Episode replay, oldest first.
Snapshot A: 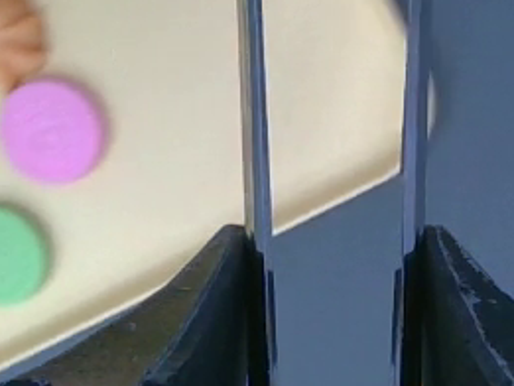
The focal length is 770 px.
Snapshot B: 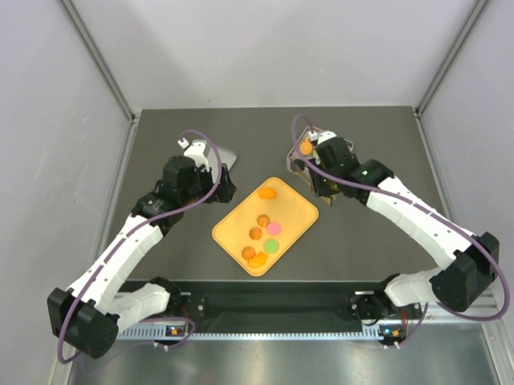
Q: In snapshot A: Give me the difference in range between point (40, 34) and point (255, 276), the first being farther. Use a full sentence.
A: The distance from the camera to point (40, 34) exceeds that to point (255, 276) by 7.4in.
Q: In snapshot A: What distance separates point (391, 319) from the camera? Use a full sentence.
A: Looking through the camera, point (391, 319) is about 13.1in away.
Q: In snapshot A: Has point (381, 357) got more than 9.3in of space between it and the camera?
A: Yes.
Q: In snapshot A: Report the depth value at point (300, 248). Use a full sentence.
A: From where the picture was taken, point (300, 248) is about 13.1in away.
